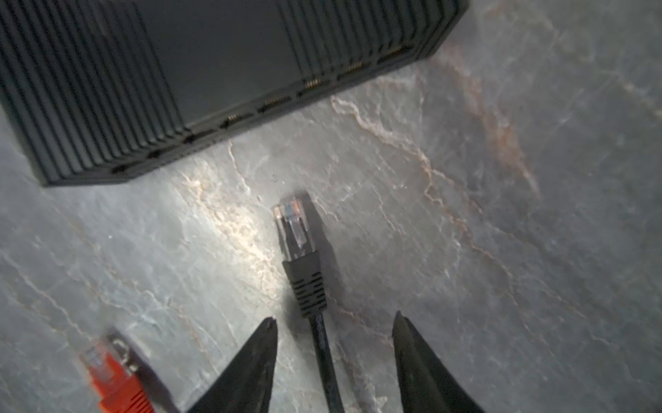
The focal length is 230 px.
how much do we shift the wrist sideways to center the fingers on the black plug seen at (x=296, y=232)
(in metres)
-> 0.014 m left.
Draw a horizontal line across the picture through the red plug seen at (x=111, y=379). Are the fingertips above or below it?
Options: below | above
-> above
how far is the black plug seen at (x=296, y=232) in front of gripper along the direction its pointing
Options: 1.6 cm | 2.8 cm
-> 1.6 cm
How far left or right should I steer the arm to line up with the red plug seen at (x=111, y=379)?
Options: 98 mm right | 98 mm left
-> 98 mm left
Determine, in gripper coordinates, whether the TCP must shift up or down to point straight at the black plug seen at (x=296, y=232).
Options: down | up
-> up
